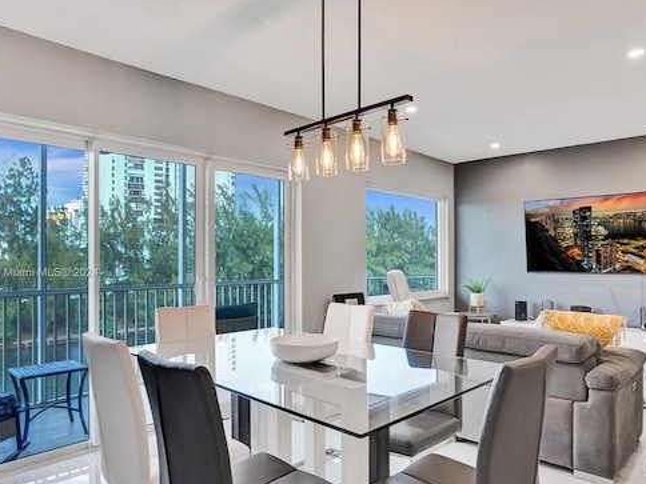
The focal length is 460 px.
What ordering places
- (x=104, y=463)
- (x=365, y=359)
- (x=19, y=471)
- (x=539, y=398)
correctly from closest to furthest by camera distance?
1. (x=539, y=398)
2. (x=104, y=463)
3. (x=365, y=359)
4. (x=19, y=471)

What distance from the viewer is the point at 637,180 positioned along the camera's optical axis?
16.8 feet

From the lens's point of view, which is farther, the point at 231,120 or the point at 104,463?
the point at 231,120

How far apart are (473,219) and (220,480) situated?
19.6 ft

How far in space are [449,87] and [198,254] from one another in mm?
2459

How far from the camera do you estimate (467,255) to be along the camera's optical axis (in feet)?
21.5

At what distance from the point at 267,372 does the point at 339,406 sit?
1.93ft

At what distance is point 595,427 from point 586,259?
11.8 ft

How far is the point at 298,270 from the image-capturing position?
177 inches

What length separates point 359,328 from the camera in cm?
300

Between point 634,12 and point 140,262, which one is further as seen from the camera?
point 140,262

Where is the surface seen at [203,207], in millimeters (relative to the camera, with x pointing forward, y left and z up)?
(3889, 978, 277)

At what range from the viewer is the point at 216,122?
3.96 metres

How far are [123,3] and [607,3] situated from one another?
2.61 metres

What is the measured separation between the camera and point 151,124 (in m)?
3.56

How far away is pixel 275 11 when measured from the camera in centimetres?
265

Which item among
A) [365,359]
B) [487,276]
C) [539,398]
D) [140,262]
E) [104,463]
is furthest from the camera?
[487,276]

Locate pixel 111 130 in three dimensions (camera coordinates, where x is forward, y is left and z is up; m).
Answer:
(3.36, 1.46, 0.77)

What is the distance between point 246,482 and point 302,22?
95.9 inches

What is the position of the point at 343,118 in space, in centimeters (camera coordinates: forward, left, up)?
(215, -10, 57)

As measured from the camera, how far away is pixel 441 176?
21.4ft

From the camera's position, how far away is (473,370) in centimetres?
216

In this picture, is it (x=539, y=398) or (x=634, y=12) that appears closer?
(x=539, y=398)
